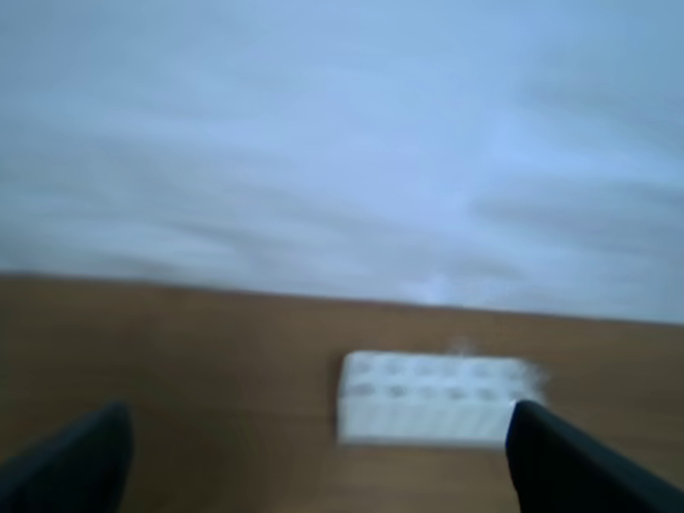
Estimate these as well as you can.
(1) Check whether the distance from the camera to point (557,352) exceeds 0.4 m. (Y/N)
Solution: Y.
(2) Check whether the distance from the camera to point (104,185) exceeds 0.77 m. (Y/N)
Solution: N.
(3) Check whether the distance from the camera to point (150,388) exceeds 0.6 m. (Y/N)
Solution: N.
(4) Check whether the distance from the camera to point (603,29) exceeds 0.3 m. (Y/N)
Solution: Y.
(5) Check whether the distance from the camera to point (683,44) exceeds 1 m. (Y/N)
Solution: N.
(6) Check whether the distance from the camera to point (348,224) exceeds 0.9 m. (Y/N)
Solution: N.
